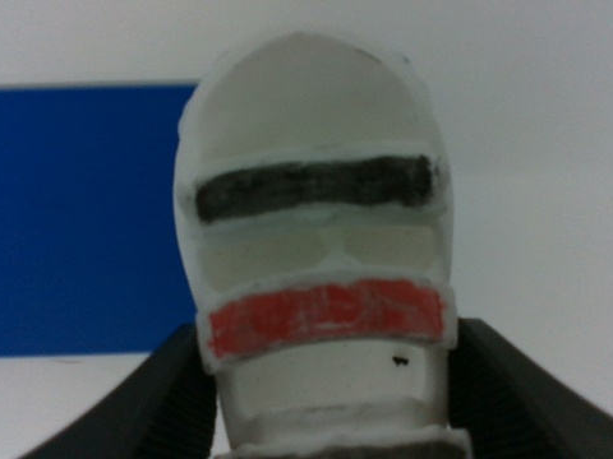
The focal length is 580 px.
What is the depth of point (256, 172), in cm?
9.7
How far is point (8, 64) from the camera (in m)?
0.189
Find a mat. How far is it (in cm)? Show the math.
Pixel: (36, 218)
Opposite edges: (43, 89), (50, 354)
Span in the image = √((50 - 43)² + (354 - 89)²) = 265 px
Actual span ≈ 9.1 cm
Depth = focal length × actual span / span in the image = 580 × 9.1 / 265 = 19.9 cm
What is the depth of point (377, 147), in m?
0.098
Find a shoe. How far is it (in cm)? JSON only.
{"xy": [317, 242], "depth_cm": 9.7}
